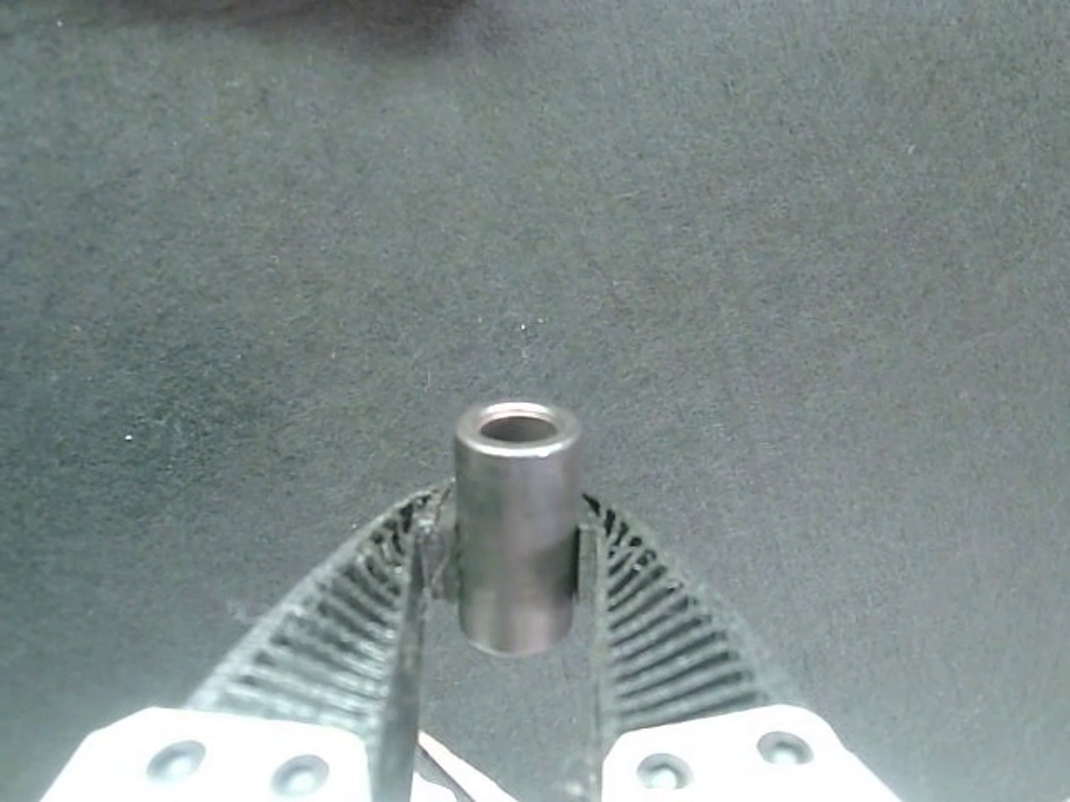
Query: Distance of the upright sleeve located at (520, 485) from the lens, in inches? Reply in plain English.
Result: The upright sleeve located at (520, 485) sits 4.5 inches from the camera.
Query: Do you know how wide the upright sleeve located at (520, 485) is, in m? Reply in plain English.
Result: The physical width of the upright sleeve located at (520, 485) comes out to 0.019 meters.
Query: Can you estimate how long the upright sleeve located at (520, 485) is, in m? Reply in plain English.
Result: Tip to tip, the upright sleeve located at (520, 485) measures about 0.041 meters.
